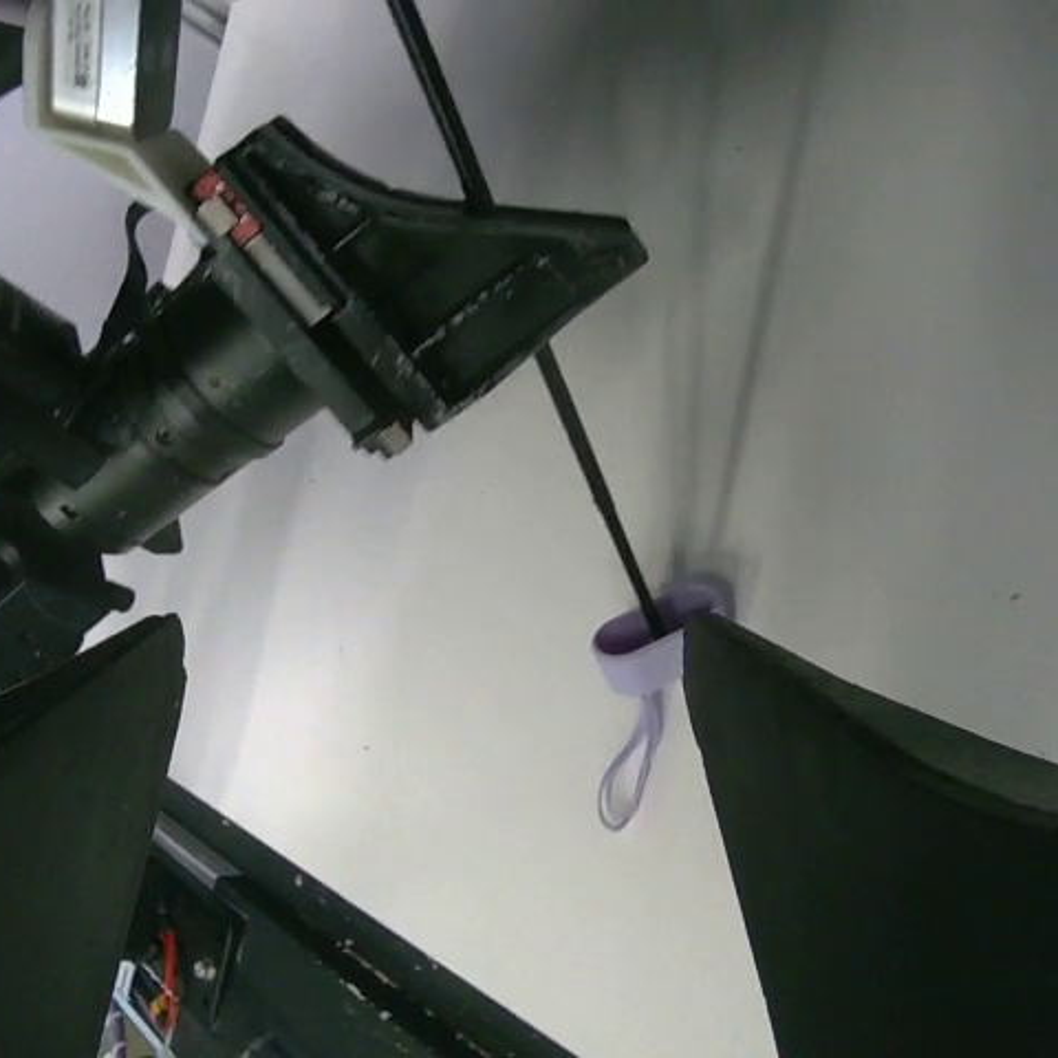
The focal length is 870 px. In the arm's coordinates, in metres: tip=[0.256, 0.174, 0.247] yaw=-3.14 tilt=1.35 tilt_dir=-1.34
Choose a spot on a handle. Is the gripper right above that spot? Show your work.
Handle: pixel (649, 649)
Spot straight below the gripper: (904, 732)
Gap right in the picture: about -0.088 m
Gap up in the picture: about 0.042 m
Picture right, in the arm's axes = (cos(yaw), sin(yaw)) = (cos(-3.14), sin(-3.14)) = (-1.000, -0.002)
Picture up, in the arm's axes = (-sin(yaw), cos(yaw)) = (0.002, -1.000)
Move = gap right * picture right + gap up * picture up = -0.088 * (-1.000, -0.002) + 0.042 * (0.002, -1.000) = (0.088, -0.042) m
Target = tip + move = (0.256, 0.174) + (0.088, -0.042) = (0.344, 0.132) m
Length of the move = sqrt(0.088^2 + (-0.042)^2) = 0.098 m
Lined up (within 0.02 m)? 0.098 >= 0.02, so no
